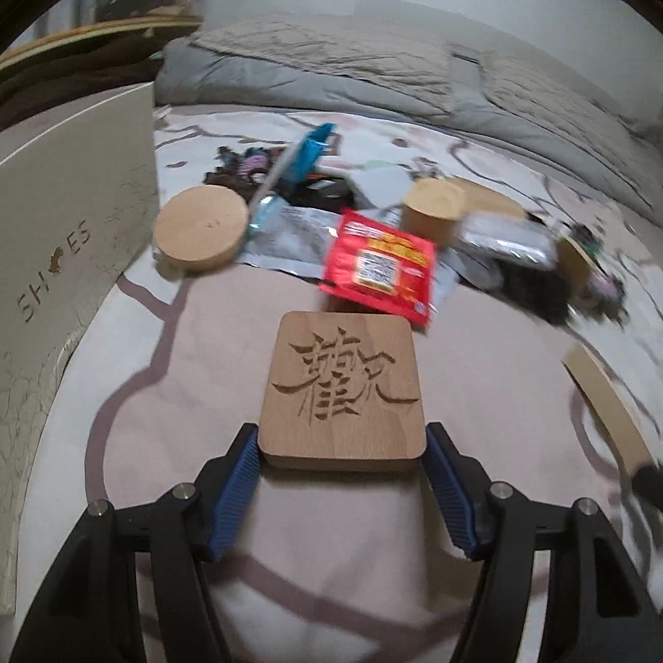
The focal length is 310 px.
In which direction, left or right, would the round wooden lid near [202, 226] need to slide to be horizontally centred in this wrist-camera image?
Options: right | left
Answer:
right
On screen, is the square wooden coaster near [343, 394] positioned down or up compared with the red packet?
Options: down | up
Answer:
down
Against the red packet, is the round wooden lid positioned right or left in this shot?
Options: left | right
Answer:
left
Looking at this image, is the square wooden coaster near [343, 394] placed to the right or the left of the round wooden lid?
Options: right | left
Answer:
right
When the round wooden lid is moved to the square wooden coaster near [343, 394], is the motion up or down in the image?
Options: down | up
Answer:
down
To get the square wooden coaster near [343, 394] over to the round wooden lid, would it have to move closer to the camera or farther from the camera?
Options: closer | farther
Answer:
farther
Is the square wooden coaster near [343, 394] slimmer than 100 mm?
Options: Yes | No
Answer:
Yes
